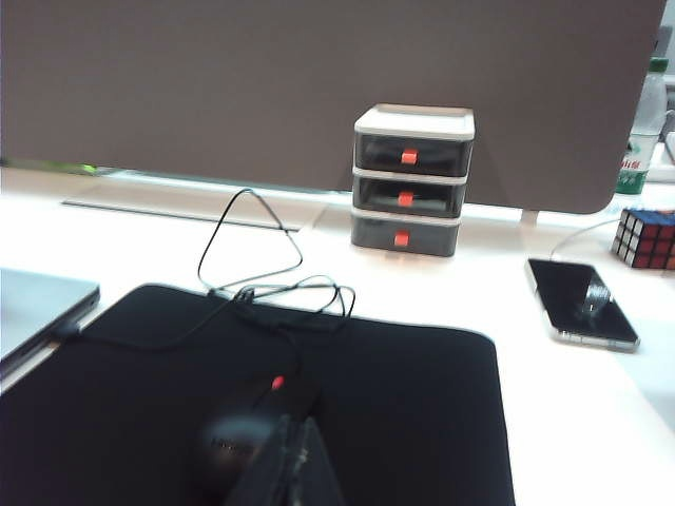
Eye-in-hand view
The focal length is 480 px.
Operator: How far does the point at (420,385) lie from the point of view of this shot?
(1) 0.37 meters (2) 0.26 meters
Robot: (1) 0.37 meters
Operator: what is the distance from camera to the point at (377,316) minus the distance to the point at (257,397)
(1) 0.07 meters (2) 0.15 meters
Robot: (2) 0.15 meters
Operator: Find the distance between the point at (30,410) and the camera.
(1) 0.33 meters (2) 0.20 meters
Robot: (1) 0.33 meters
